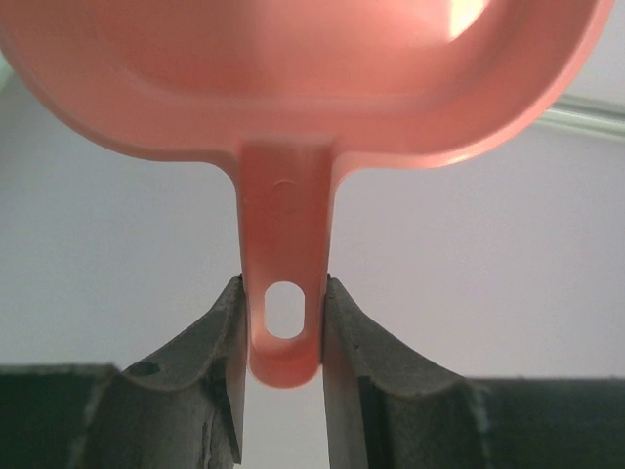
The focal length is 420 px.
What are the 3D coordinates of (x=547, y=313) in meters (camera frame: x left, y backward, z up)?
(-0.235, -0.432, -0.079)

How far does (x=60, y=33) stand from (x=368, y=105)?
8.8 cm

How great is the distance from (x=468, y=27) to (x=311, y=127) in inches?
2.22

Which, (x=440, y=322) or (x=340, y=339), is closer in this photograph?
(x=340, y=339)

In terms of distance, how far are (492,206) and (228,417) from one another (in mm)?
460

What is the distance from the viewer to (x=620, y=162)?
0.520 metres

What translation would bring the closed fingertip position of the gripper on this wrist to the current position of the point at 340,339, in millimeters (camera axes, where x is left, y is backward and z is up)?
(-15, 55, -6)

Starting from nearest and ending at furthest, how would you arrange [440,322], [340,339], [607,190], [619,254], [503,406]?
[503,406] → [340,339] → [440,322] → [619,254] → [607,190]

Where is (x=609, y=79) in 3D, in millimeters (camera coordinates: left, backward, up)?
(-344, -501, 179)

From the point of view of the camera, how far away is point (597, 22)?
0.333ft

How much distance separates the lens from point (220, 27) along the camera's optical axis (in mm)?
122

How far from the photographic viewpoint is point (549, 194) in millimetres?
494

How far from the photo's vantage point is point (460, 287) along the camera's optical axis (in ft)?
1.441

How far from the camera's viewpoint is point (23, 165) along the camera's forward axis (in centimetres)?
48.3

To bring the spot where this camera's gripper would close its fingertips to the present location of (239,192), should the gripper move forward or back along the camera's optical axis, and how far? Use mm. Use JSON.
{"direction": "back", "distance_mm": 37}

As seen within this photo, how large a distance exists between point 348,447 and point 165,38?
0.382 ft

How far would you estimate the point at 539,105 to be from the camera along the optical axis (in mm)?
107

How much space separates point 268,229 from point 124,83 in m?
0.060

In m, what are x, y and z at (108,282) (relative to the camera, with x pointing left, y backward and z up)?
(0.212, -0.427, -0.050)

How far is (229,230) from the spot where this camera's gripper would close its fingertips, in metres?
0.320

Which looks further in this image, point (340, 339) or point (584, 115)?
point (584, 115)

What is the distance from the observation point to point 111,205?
46.5 cm

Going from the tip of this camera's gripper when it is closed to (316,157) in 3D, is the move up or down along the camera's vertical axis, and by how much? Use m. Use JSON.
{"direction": "up", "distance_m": 0.037}

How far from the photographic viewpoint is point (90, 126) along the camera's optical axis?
0.100 m

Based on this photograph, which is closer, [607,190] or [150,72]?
[150,72]

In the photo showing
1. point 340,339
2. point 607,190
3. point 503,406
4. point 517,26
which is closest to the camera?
point 503,406

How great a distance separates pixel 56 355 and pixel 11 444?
1.451 ft
